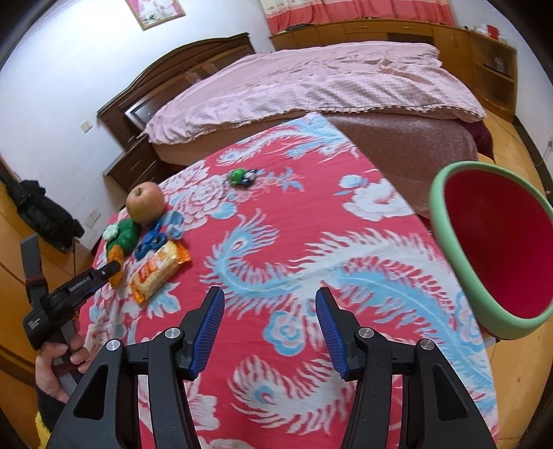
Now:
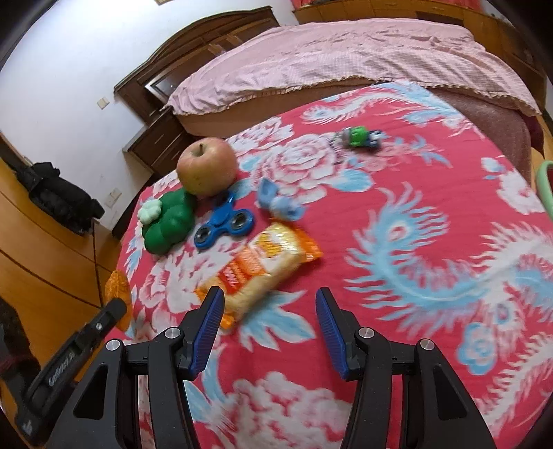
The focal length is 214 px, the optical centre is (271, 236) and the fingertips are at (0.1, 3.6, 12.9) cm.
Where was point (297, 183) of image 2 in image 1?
[194, 214]
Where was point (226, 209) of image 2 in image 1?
[152, 233]
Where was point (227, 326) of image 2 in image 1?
[140, 303]
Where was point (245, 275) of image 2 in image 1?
[149, 271]
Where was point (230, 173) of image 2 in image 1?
[158, 207]
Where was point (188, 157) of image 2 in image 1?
[132, 196]
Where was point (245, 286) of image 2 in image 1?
[148, 277]
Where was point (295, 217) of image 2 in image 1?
[178, 237]
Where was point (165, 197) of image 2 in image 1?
[121, 223]
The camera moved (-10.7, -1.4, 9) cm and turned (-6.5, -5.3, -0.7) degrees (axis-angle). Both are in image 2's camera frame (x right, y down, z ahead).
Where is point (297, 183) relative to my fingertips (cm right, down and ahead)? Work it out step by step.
In image 1: (194, 214)
Lens distortion: too large to triangulate
Estimated depth ≈ 20.5 cm
Right of the camera ≈ 2.5 cm
Down from the camera ≈ -5.3 cm
From the fingertips = (right, down, depth) - fingertips = (2.5, -5.3, 20.5) - (0.1, 3.6, 12.9) = (2.4, -8.9, 7.6) cm
Between the fingers? no
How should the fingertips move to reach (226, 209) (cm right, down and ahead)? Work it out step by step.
In image 1: (152, 233)
Lens distortion: too large to triangulate
Estimated depth ≈ 21.5 cm
Right of the camera = (x - centre x) * depth / focal length = (226 - 271) * 21.5 / 214 = -4.5 cm
Down from the camera = (y - centre y) * depth / focal length = (209 - 236) * 21.5 / 214 = -2.7 cm
From the fingertips = (right, down, depth) - fingertips = (-4.5, -2.7, 21.5) - (0.1, 3.6, 12.9) = (-4.6, -6.3, 8.6) cm
Between the fingers? no
